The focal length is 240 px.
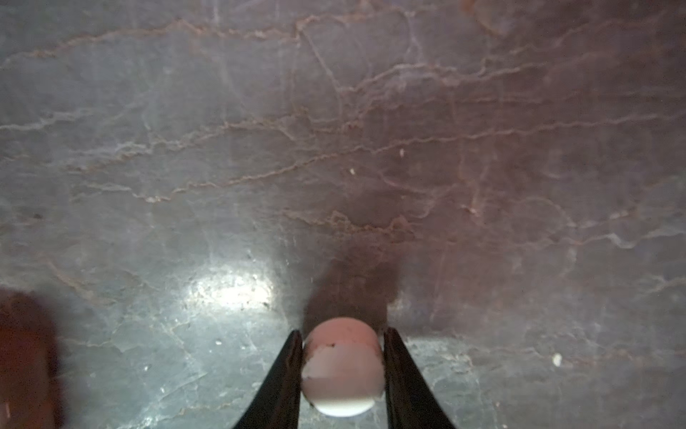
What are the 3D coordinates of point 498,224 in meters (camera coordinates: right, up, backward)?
(0.061, -0.006, -0.092)

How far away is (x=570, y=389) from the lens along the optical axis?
0.367 ft

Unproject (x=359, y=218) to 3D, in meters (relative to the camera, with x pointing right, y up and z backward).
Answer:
(0.008, -0.004, -0.090)

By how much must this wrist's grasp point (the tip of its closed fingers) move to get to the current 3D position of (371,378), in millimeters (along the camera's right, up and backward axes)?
(12, -3, 13)

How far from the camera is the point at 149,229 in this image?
0.089 m

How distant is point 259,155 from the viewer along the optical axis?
0.275 ft

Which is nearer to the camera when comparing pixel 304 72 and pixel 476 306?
pixel 304 72

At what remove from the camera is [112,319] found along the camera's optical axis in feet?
0.319

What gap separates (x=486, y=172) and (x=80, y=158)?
14.2 cm

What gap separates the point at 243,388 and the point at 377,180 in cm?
10.3

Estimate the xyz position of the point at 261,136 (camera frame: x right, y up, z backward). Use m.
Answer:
(-0.026, 0.023, -0.082)

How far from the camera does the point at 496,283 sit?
0.098 meters

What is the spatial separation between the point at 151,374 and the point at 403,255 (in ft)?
0.386

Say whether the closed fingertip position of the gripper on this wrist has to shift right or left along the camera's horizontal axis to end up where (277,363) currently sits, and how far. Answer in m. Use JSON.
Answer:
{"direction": "left", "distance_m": 0.019}

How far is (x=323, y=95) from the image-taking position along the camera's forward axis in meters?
0.080

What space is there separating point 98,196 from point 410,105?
4.46 inches

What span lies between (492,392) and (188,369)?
13.7 cm

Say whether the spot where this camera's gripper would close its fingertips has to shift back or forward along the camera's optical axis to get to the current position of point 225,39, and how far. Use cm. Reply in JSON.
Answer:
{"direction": "back", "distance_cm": 1.9}

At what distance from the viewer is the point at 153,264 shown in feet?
0.303

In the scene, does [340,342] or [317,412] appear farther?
[317,412]

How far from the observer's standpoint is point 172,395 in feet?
0.351

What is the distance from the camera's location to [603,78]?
80 mm

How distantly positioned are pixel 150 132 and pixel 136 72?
0.017 m

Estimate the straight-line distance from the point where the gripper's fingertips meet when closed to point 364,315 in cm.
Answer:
1.6

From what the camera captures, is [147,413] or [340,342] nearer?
[340,342]
